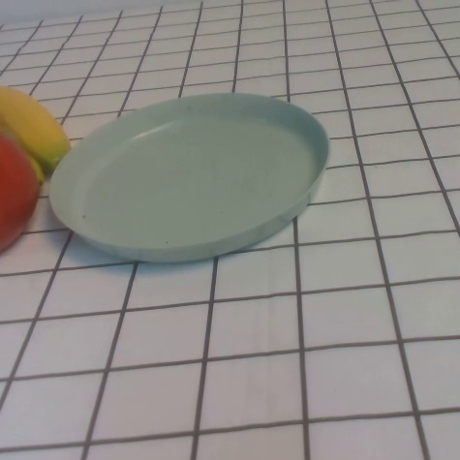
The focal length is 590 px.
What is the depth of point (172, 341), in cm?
31.9
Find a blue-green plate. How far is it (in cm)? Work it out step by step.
Location: (195, 174)
Edges: (51, 207), (329, 151)
Apparent size = √((329 - 51)² + (207 - 151)²) = 284 px
Physical size ≈ 19.5 cm
Depth = focal length · physical size / apparent size = 590 · 19.5 / 284 = 40.5 cm
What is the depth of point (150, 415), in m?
0.283
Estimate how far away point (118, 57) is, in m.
0.662
